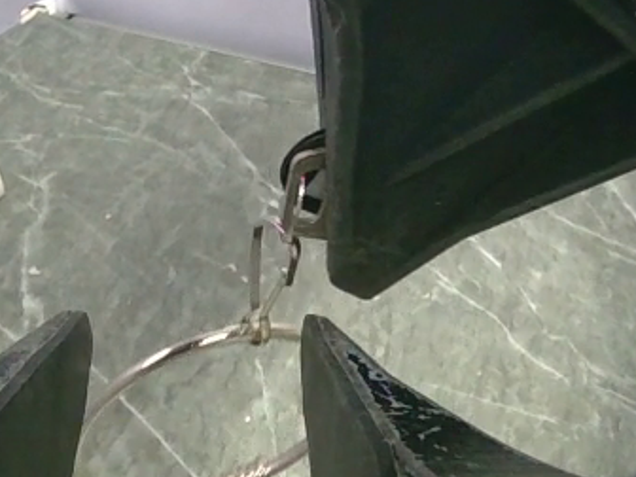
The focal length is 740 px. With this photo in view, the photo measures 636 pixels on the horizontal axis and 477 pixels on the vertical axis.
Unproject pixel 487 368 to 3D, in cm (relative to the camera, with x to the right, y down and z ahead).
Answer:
(10.8, 8.4, 49.4)

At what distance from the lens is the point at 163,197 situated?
59.8 centimetres

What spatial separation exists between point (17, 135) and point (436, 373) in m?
0.427

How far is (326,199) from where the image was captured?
15.3cm

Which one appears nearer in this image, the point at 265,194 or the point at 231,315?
the point at 231,315

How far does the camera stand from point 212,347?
488 millimetres

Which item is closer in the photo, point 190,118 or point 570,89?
point 570,89

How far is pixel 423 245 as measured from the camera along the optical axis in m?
0.154

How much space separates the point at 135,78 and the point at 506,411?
47.7 cm

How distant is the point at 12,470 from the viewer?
3.75 inches

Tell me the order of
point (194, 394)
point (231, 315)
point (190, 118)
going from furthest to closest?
point (190, 118)
point (231, 315)
point (194, 394)

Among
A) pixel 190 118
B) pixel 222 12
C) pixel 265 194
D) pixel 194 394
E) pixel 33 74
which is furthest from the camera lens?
pixel 222 12

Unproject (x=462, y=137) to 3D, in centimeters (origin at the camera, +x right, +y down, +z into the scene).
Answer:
(2.4, -1.7, 12.9)

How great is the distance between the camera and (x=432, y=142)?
132mm

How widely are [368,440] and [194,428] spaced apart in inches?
14.63

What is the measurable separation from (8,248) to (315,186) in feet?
1.510

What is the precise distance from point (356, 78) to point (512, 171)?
1.54 inches

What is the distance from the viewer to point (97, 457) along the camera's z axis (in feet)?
1.398

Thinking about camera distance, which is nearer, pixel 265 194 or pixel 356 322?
pixel 356 322

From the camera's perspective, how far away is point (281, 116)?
0.690 m

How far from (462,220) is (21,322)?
423 millimetres

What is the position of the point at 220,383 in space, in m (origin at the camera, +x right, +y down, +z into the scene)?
(-0.063, 0.093, 0.471)

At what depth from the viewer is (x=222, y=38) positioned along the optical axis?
32.78 inches
